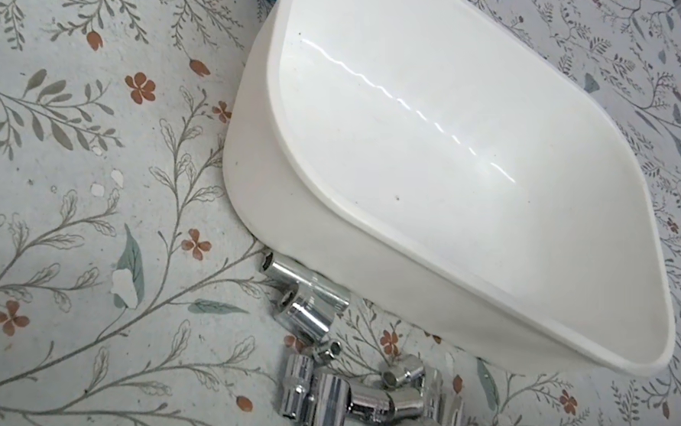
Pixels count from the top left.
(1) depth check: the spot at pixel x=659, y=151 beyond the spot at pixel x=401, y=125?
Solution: yes
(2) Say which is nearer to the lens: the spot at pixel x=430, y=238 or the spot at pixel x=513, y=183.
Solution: the spot at pixel x=430, y=238
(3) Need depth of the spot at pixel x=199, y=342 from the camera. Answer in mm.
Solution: 205 millimeters
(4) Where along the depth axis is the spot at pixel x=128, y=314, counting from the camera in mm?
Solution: 190 millimeters
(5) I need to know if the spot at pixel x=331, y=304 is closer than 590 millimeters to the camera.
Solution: yes
